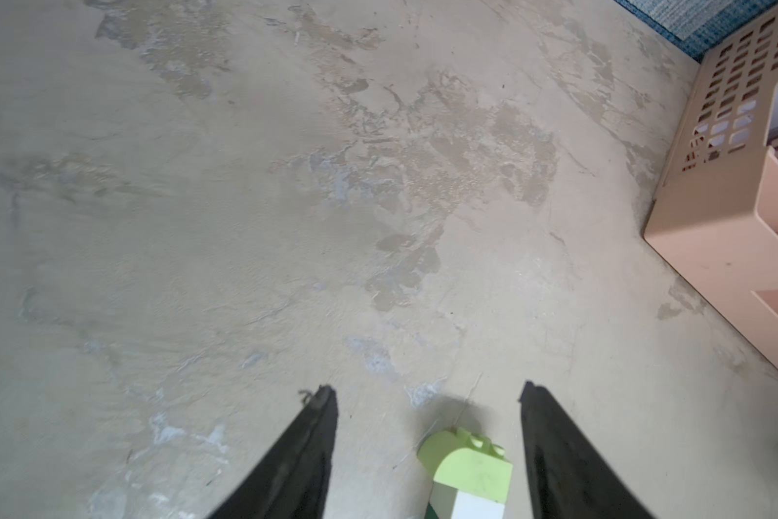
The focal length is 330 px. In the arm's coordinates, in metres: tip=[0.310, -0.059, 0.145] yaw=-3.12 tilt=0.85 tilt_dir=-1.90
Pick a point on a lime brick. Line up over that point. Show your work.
Lime brick: pixel (467, 465)
Going straight down, the gripper lands at: (363, 364)
Offset right in the picture ≈ 0.056 m
Offset up in the picture ≈ -0.049 m
Picture right, in the arm's axes = (cos(yaw), sin(yaw)) = (cos(-3.12), sin(-3.12)) = (-1.000, -0.022)
Picture up, in the arm's axes = (-sin(yaw), cos(yaw)) = (0.022, -1.000)
Move = offset right · picture right + offset up · picture up = 0.056 · (-1.000, -0.022) + (-0.049) · (0.022, -1.000) = (-0.057, 0.048) m
New position = tip + move = (0.310, -0.059) + (-0.057, 0.048) = (0.253, -0.011) m
Length of the move = √((-0.057)² + 0.048²) = 0.075 m
Already lined up (within 0.02 m)? 0.075 ≥ 0.02, so no
